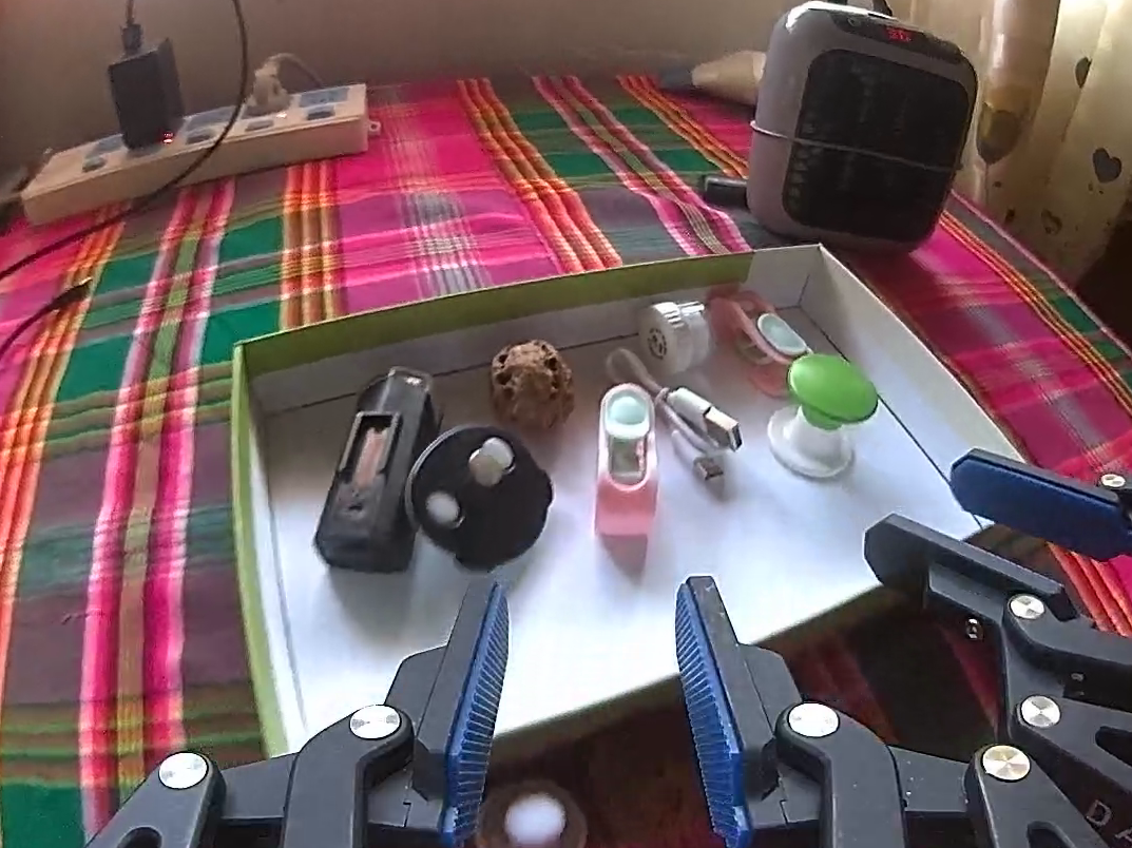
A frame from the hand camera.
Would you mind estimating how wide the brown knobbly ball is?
28mm.
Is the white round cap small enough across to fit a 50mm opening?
Yes.
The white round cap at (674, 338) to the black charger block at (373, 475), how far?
116mm.
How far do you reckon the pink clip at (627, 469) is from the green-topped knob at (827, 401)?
73mm.
